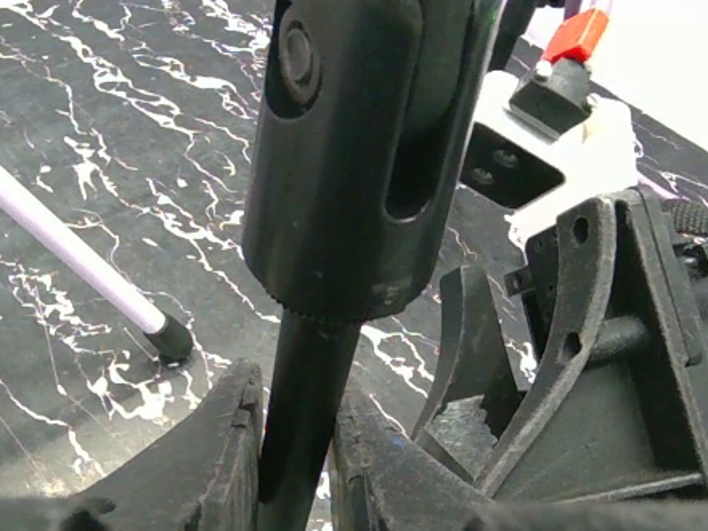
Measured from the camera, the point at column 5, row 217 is 41.9 cm away.
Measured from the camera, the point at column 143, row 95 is 52.8 cm away.
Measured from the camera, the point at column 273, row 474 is 11.6 cm away.
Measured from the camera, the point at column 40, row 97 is 50.2 cm away.
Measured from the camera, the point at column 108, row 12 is 59.6 cm away.
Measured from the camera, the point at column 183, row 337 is 37.2 cm away.
